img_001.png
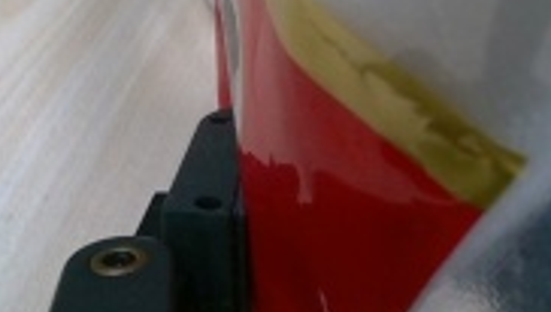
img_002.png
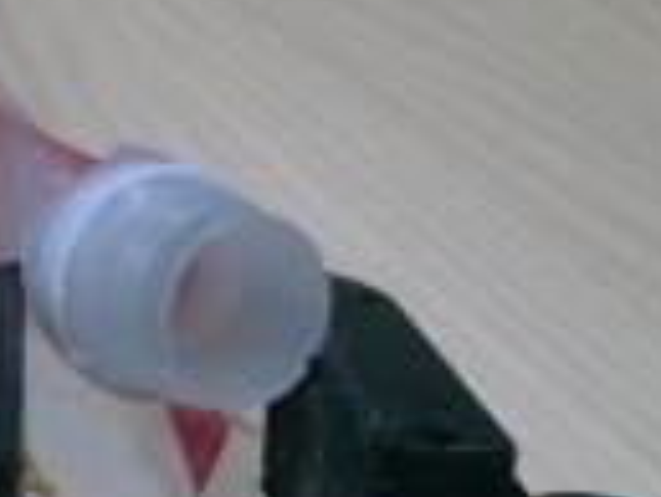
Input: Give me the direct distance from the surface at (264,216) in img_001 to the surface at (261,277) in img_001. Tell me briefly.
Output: Around 1 cm.
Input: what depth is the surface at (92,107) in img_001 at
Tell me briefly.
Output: The surface at (92,107) in img_001 sits about 22 cm away.
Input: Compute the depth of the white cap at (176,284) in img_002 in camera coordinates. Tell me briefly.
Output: About 8 cm.
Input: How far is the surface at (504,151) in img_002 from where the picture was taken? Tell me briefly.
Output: Depth: 37 cm.
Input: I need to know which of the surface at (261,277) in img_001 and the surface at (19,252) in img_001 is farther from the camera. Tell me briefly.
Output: The surface at (19,252) in img_001 is deeper.
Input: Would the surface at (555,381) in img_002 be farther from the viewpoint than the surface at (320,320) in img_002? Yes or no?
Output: Yes
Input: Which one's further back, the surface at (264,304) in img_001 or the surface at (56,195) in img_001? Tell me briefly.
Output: Looks like the surface at (56,195) in img_001.
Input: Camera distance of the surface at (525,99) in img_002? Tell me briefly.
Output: I'd say 38 cm.
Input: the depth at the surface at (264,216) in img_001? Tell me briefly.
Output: The surface at (264,216) in img_001 sits about 8 cm away.
